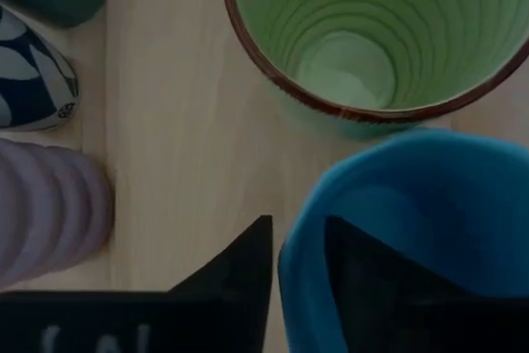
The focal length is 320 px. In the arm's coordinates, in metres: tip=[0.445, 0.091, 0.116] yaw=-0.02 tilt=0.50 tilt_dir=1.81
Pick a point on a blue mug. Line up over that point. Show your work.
Blue mug: pixel (453, 196)
Where the gripper would land: (304, 232)
Error right in the image ≈ 0.054 m
Error up in the image ≈ 0.012 m
Image right, in the arm's axes = (cos(yaw), sin(yaw)) = (cos(-0.02), sin(-0.02)) = (1.000, -0.020)
Image up, in the arm's axes = (-sin(yaw), cos(yaw)) = (0.020, 1.000)
Move = error right × image right + error up × image up = 0.054 × (1.000, -0.020) + 0.012 × (0.020, 1.000) = (0.054, 0.011) m
New position = tip + move = (0.445, 0.091) + (0.054, 0.011) = (0.499, 0.102) m
Distance to move = √(0.054² + 0.011²) = 0.055 m
Lined up already (within 0.02 m)? 0.055 ≥ 0.02, so no
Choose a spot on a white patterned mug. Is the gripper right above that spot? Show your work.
White patterned mug: pixel (17, 92)
Where the gripper would land: (304, 232)
Error right in the image ≈ -0.171 m
Error up in the image ≈ 0.080 m
Image right, in the arm's axes = (cos(yaw), sin(yaw)) = (cos(-0.02), sin(-0.02)) = (1.000, -0.020)
Image up, in the arm's axes = (-sin(yaw), cos(yaw)) = (0.020, 1.000)
Move = error right × image right + error up × image up = -0.171 × (1.000, -0.020) + 0.080 × (0.020, 1.000) = (-0.169, 0.083) m
New position = tip + move = (0.445, 0.091) + (-0.169, 0.083) = (0.276, 0.174) m
Distance to move = √((-0.169)² + 0.083²) = 0.188 m
Lined up (within 0.02 m)? 0.188 ≥ 0.02, so no
